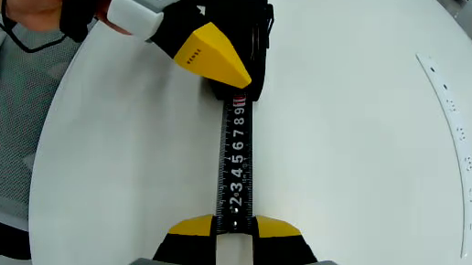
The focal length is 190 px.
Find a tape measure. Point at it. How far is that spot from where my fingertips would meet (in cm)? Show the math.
Where the fingertips would meet: at (242, 213), depth ≈ 12.5 cm
Tape measure: at (234, 214), depth ≈ 11.2 cm
Ahead = object depth - fingertip depth = 11.2 - 12.5 = -1.3 cm
Right of the fingertips ≈ -0.5 cm
Down from the fingertips ≈ -0.6 cm
Total distance = √(ahead² + right² + down²) = √((-1.3)² + (-0.5)² + (-0.6)²) = 1.5 cm
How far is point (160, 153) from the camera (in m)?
0.155
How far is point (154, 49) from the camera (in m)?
0.214
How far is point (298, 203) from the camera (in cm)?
12.9
